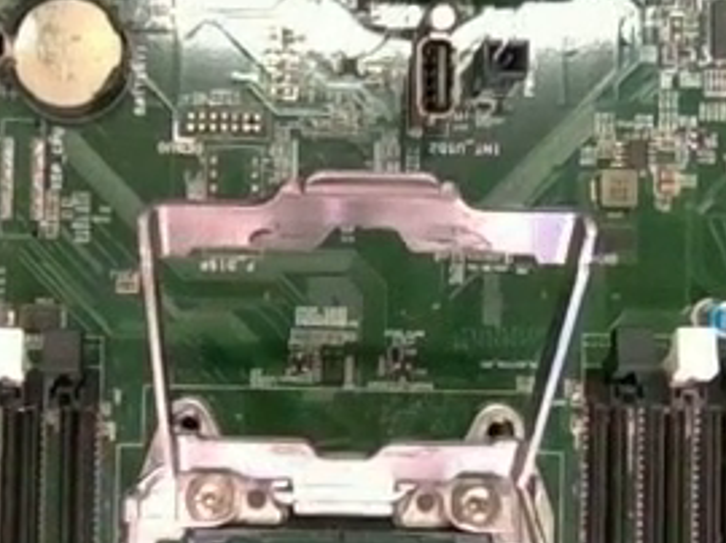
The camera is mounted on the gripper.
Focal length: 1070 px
> Is there more horizontal room between the coin battery at pixel (68, 55) and the left edge of the photo than between it and the right edge?
No.
> Would cropping away the left half of the photo leave the coin battery at pixel (68, 55) in it?
No.
